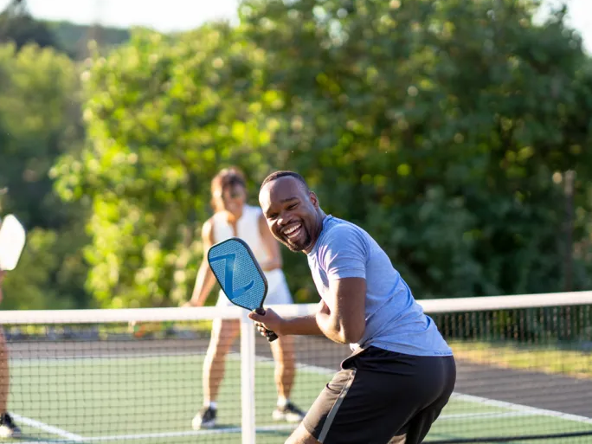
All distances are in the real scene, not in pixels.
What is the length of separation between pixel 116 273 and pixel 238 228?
37.6 ft

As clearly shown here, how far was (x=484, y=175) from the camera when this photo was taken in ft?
54.5

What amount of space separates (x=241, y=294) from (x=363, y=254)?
1.97 ft

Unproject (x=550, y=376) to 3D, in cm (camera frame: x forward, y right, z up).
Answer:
(1095, 273, -165)

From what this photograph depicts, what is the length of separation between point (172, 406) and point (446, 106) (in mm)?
8516

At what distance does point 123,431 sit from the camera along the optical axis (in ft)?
26.6

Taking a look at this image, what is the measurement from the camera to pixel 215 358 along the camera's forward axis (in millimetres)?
7951

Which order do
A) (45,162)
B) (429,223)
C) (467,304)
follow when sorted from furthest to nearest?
(45,162), (429,223), (467,304)

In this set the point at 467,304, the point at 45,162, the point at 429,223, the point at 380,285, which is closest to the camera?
the point at 380,285

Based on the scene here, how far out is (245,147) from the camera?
1711 centimetres

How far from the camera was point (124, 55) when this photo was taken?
18.9 metres

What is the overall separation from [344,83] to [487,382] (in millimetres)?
7252

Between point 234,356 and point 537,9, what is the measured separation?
8.12 m

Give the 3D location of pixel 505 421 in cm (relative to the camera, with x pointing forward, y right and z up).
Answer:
(856, 175, -167)

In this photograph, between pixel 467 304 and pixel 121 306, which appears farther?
pixel 121 306

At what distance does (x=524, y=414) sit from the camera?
881 cm

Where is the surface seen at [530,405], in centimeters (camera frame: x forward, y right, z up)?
(933, 215, -168)

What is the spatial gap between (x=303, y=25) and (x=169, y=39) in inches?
143

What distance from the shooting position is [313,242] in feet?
13.3

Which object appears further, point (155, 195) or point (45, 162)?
point (45, 162)

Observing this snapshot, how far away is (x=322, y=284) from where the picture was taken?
4057mm

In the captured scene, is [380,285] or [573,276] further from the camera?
[573,276]

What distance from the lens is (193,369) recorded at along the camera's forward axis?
40.4 ft
